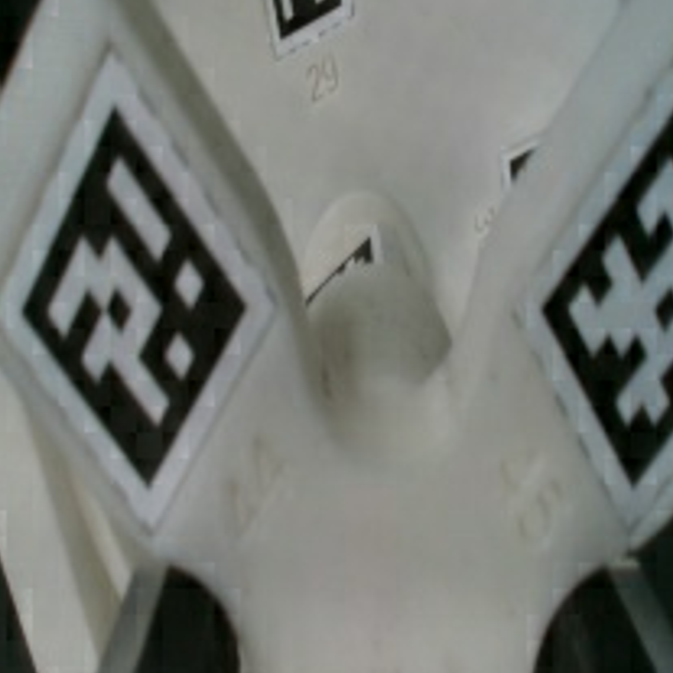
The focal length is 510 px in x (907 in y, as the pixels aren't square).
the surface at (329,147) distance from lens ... 16.2 centimeters.
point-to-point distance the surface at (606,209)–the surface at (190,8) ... 13.0 centimeters.
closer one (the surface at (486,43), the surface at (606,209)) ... The surface at (606,209).
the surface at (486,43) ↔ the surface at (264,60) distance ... 6.8 centimeters.
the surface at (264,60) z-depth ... 15.7 centimeters.
